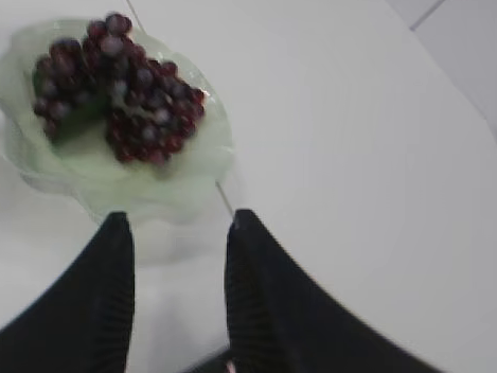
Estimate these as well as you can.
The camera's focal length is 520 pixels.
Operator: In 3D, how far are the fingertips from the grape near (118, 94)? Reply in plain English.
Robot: The grape near (118, 94) sits 33.2 cm from the gripper's fingertips.
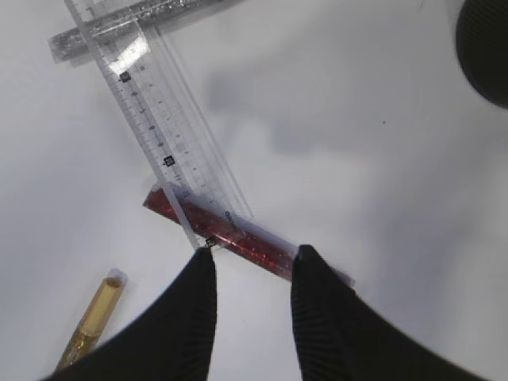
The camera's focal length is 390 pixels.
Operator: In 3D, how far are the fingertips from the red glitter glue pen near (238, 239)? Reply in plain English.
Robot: The red glitter glue pen near (238, 239) sits 10.0 cm from the gripper's fingertips.
